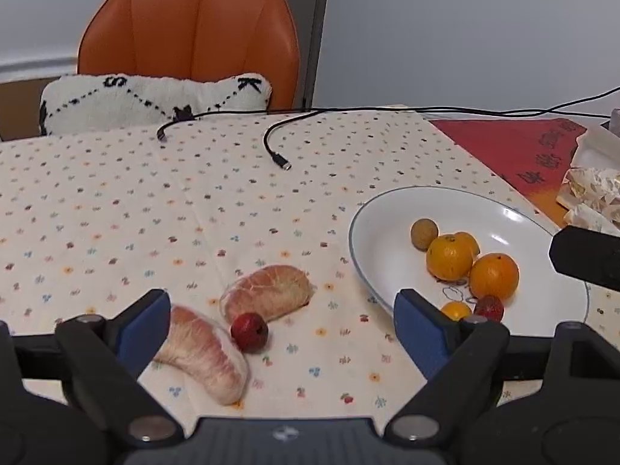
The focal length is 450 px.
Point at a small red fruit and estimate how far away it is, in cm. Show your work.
Position in the image: (250, 330)
Edges: (241, 314), (259, 350)
Apparent size = √((259 − 241)² + (350 − 314)²) = 40 px
Physical size ≈ 2.6 cm
Distance = focal length × physical size / apparent size = 450 × 2.6 / 40 = 29.2 cm
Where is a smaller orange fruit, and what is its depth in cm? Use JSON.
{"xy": [494, 273], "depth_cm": 31.9}
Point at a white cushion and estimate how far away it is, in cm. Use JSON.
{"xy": [75, 104], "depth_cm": 80.8}
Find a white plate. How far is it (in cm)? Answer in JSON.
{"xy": [548, 298], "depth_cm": 32.6}
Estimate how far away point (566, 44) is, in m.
0.860
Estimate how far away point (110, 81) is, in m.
0.844
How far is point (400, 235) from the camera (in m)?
0.388
